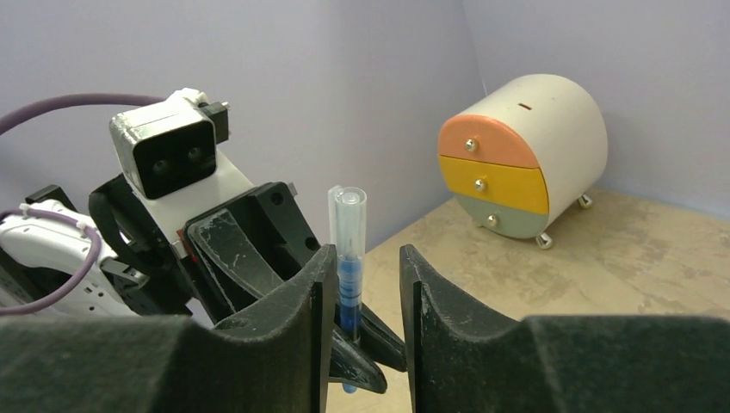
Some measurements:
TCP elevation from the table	37.8 cm
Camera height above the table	45.7 cm
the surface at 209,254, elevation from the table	38.9 cm
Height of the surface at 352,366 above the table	32.7 cm
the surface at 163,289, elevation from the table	34.2 cm
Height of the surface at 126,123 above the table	45.8 cm
